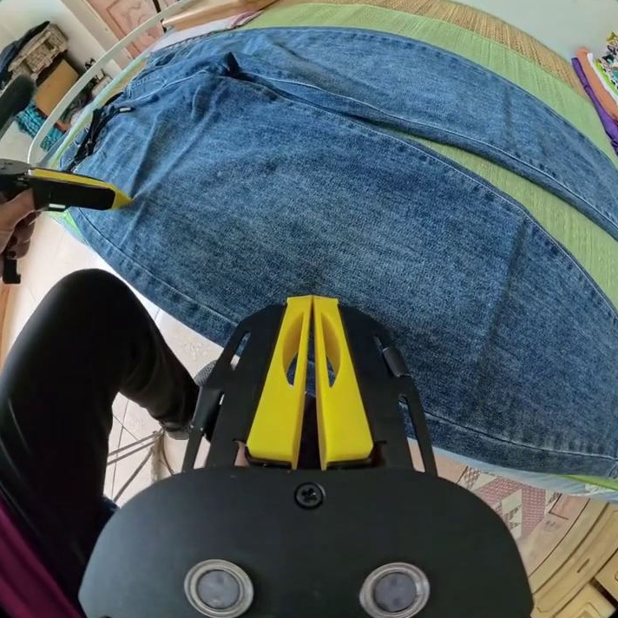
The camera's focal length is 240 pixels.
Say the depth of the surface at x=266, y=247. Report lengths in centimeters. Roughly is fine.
It's about 22 cm away.
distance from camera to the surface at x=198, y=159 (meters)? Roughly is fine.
I'd say 0.25 m.
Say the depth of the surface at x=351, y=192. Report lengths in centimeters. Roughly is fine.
I'd say 22 cm.
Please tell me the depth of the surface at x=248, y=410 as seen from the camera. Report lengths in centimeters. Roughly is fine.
Depth: 7 cm.
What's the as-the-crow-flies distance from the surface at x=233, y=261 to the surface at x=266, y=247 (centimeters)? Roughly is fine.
approx 3 cm
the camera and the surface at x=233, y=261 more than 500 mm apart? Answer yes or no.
No.
